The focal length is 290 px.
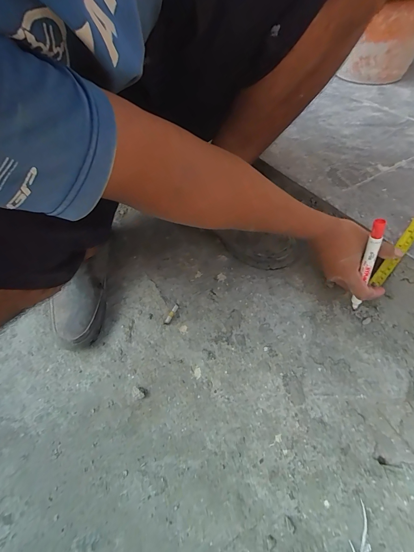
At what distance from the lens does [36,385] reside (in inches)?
19.68

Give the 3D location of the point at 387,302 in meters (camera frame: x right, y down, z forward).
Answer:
(0.295, 0.044, 0.477)

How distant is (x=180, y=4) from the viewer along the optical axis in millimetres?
369

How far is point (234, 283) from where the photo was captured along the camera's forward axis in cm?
53.6

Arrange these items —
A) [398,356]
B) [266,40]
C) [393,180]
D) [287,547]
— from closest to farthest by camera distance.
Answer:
[266,40] → [287,547] → [398,356] → [393,180]

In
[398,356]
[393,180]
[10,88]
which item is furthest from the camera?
[393,180]

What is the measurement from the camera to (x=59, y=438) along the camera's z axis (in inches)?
17.82

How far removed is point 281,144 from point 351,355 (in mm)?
448

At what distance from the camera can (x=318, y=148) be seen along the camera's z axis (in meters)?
0.62

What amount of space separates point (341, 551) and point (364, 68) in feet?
3.44

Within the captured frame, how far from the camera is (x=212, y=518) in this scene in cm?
39.1

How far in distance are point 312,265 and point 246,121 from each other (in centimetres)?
27.5

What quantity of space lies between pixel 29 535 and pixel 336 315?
0.55m

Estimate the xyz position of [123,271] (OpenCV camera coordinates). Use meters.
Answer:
(-0.168, -0.009, 0.587)

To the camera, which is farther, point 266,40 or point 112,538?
point 112,538

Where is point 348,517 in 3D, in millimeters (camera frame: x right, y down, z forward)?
(187, 320, 387)

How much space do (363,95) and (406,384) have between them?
737 mm

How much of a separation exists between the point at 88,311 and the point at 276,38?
1.550ft

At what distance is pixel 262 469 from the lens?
1.363 feet

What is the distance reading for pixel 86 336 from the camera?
1.659 ft

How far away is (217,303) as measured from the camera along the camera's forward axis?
523mm

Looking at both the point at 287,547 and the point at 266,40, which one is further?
the point at 287,547

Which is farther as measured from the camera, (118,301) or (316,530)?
(118,301)
